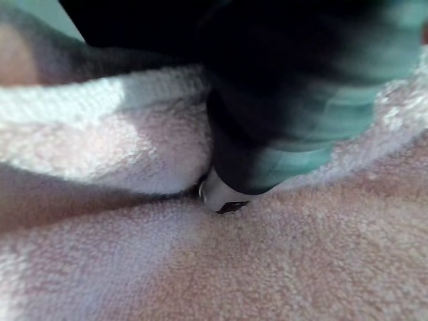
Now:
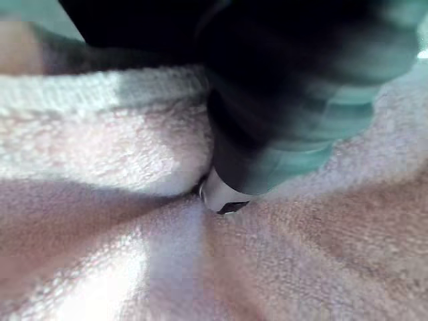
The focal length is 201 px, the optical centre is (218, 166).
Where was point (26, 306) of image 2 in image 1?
out of view
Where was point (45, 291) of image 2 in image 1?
out of view
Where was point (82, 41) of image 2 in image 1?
on the gripper
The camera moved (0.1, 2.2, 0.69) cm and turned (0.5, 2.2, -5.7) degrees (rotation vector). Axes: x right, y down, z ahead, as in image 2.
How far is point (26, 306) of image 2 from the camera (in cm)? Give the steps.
Same point in image 1: out of view, so can't triangulate
Depth ≈ 7.3 cm
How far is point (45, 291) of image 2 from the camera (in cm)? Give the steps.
Same point in image 1: out of view, so can't triangulate
Depth ≈ 7.6 cm
